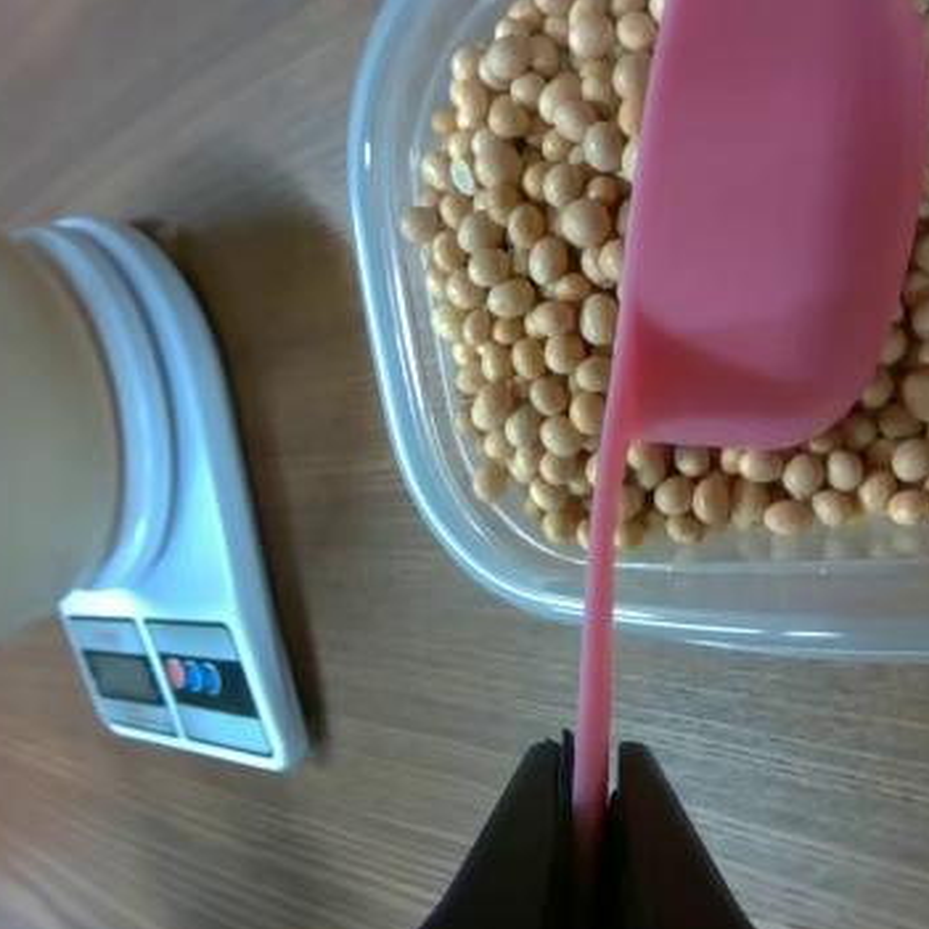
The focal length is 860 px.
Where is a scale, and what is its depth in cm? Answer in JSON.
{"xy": [168, 620], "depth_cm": 33.6}
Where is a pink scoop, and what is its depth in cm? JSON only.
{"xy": [787, 131], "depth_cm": 10.0}
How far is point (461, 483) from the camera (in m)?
0.16
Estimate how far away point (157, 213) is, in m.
0.33
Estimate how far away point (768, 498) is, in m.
0.14
